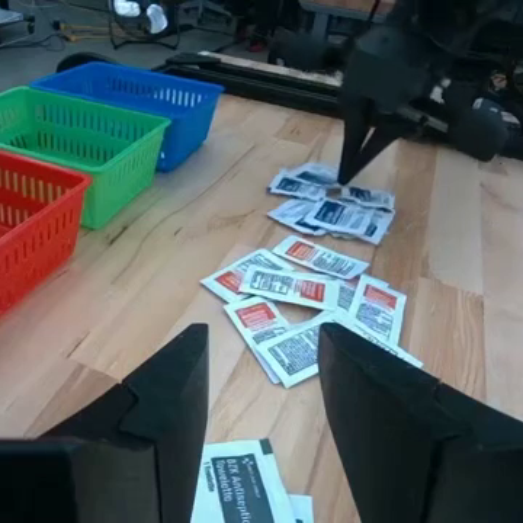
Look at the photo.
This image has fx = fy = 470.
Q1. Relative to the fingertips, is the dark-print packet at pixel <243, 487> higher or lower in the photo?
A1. Lower.

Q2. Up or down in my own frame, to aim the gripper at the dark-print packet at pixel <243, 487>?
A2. Down.

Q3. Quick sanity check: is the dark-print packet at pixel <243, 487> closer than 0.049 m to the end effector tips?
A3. No.

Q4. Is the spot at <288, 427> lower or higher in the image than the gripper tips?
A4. Lower.

